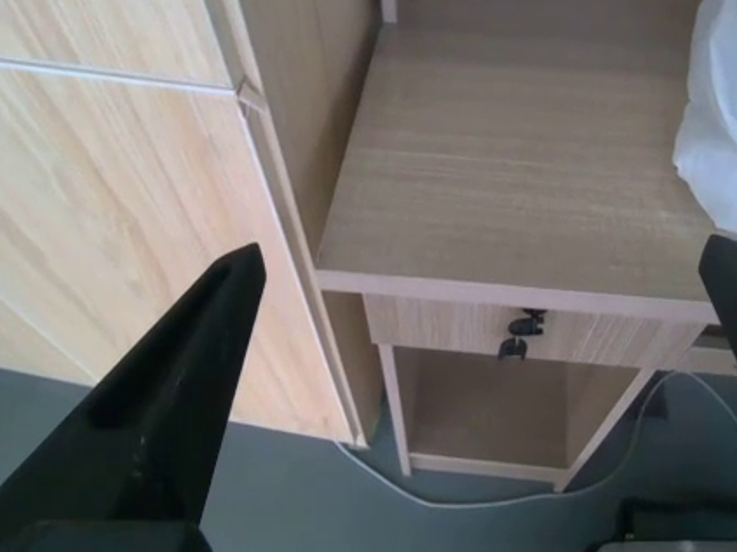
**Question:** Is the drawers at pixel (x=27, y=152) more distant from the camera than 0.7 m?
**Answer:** no

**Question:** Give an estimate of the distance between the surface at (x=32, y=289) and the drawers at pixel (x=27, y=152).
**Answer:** 0.325 m

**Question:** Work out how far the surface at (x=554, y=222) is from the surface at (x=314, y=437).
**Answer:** 0.769 m

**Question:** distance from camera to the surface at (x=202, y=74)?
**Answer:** 0.375 m

